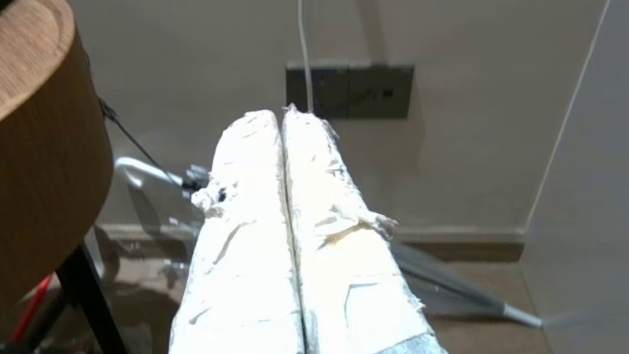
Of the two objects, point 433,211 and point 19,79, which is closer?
point 19,79

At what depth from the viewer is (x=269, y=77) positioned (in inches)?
29.35

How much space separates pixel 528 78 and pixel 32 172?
63.8 centimetres

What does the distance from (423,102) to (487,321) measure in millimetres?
381

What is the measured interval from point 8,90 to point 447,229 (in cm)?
76.7

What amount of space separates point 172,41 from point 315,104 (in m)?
0.222

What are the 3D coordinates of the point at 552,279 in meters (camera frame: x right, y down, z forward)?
(0.351, 0.154, 0.864)

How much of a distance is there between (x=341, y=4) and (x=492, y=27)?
0.628 feet

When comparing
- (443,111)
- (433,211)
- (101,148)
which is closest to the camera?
(101,148)

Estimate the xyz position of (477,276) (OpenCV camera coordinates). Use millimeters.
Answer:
(276, 172, 979)

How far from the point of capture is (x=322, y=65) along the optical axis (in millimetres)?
732

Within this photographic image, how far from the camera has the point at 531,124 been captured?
32.01 inches

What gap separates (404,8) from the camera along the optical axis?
681mm

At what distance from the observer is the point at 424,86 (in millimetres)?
761

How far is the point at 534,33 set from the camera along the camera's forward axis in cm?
71.2

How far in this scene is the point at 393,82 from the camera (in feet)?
2.468

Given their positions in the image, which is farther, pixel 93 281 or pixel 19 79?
pixel 93 281

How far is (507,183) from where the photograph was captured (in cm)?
89.5

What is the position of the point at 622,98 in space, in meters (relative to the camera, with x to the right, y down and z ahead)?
(0.347, -0.089, 0.661)

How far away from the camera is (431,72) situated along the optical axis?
0.747 metres

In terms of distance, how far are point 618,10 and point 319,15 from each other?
34.0 centimetres

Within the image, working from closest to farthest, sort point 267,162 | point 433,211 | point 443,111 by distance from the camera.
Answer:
1. point 267,162
2. point 443,111
3. point 433,211

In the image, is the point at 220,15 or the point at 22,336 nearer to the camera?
the point at 220,15
